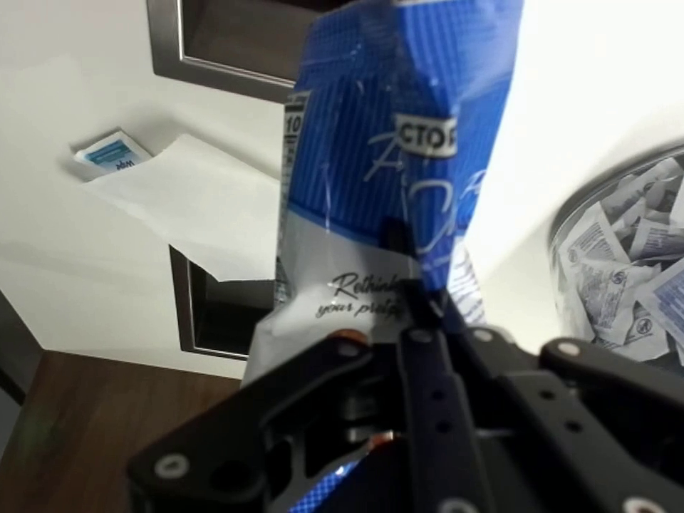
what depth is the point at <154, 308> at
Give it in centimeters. The depth is 60.9 cm.
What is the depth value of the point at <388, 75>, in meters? Looks like 0.131 m.
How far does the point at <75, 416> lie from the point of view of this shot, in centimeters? It's 73.8 cm away.
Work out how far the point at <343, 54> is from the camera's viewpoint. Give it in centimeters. Close to 14.0 cm.
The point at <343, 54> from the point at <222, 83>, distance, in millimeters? About 199 mm apart.
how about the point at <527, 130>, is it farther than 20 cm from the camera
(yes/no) yes
